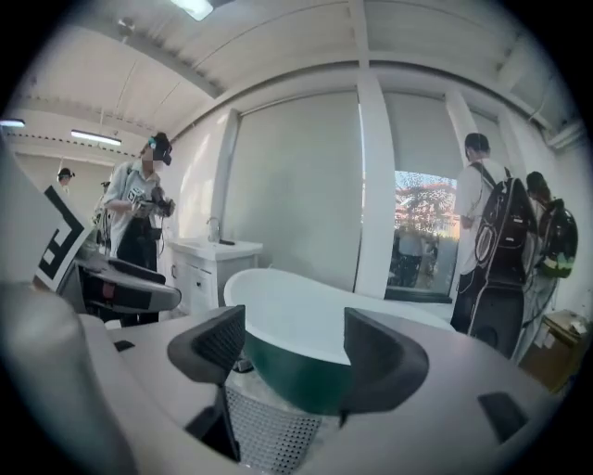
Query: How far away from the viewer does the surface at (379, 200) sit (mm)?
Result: around 892 millimetres
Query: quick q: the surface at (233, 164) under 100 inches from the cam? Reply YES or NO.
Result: YES
